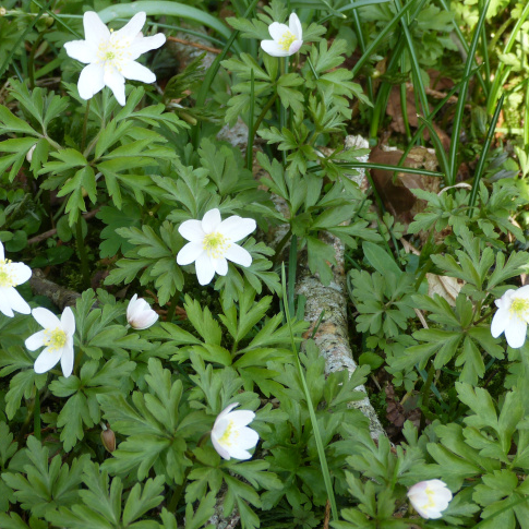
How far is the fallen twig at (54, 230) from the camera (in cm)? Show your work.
Edges: (28, 243), (100, 209)
Real size: about 3.7 cm
Apparent size = sqrt((100 - 28)^2 + (243 - 209)^2) = 80 px
Focal length: about 2750 px
Distance from the camera = focal length * real size / apparent size = 2750 * 3.7 / 80 = 127.2 cm
